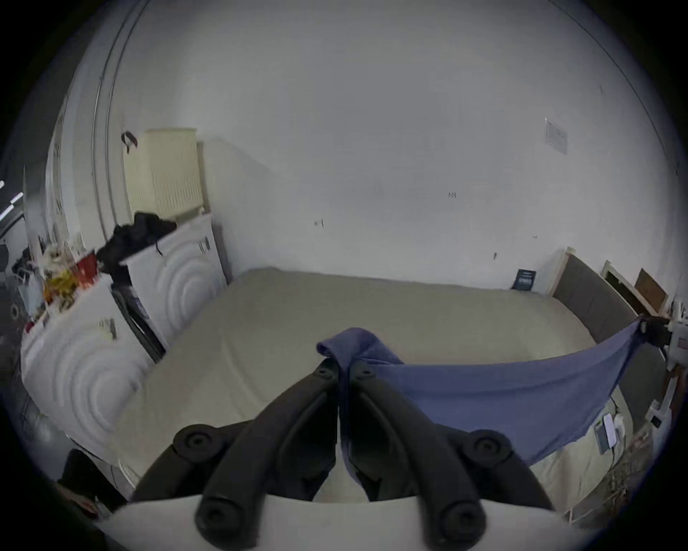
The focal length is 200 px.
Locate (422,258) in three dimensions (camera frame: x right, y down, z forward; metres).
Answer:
(0.404, -0.093, 1.008)

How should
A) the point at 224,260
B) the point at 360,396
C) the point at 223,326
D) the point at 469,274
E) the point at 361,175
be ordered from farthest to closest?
the point at 224,260
the point at 469,274
the point at 361,175
the point at 223,326
the point at 360,396

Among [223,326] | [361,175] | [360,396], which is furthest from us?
[361,175]

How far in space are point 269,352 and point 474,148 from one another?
1.203 meters

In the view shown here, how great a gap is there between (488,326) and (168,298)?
4.557ft

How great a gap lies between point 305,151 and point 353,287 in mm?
696

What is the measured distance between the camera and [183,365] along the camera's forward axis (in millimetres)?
518

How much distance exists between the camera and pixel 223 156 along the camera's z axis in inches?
34.09

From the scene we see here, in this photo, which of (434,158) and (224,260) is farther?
(224,260)

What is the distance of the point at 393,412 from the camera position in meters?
0.063

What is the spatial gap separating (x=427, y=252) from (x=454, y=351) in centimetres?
53.4

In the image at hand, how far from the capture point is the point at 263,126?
77.6 cm

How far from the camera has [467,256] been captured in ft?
3.156

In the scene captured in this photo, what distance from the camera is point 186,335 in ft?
2.072

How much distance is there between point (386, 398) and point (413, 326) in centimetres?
72.7

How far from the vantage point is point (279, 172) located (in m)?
0.892

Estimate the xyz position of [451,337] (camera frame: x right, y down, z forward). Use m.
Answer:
(0.404, 0.229, 0.680)

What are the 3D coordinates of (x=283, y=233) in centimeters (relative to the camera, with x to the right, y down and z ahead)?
(-32.9, -23.0, 105.3)

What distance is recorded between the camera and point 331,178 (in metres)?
0.882

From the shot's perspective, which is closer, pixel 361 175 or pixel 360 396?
pixel 360 396

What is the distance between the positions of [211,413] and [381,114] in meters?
1.249

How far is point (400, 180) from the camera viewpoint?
842 mm

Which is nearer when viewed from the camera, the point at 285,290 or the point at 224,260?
the point at 285,290
